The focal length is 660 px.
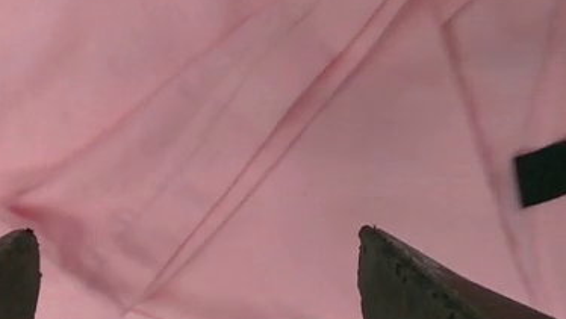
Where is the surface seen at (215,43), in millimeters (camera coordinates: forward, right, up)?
(222, -23, 40)

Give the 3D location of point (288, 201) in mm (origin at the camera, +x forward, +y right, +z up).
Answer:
(234, 1, -15)

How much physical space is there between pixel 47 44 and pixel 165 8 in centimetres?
4.7

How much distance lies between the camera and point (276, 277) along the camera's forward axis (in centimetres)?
24.3

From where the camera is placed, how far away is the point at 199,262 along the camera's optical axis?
24.5 cm

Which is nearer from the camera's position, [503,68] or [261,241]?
[503,68]

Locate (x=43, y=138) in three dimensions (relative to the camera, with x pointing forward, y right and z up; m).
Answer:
(0.239, -0.091, 0.008)

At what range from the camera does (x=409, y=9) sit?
0.212 metres

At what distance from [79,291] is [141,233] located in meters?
0.038

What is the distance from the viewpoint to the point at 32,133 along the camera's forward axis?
239 millimetres

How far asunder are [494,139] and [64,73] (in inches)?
5.88

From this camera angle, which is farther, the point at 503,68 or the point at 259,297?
the point at 259,297

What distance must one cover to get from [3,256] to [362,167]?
137 mm

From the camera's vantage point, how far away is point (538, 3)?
20.7 cm

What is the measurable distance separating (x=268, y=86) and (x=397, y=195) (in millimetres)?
57

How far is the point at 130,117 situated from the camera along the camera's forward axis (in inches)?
9.16

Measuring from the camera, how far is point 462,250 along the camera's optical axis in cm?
23.2

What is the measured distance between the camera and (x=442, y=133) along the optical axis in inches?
8.74

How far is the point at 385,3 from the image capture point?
0.212 metres

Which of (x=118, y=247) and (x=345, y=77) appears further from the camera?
(x=118, y=247)
